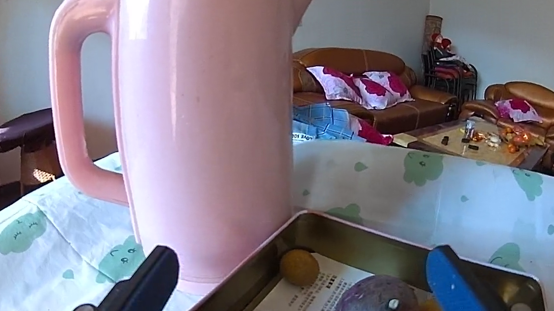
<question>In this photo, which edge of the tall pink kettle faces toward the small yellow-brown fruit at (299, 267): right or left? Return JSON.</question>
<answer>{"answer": "right"}</answer>
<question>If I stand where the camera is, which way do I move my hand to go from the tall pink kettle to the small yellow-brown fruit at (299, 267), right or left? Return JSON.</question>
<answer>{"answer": "right"}</answer>
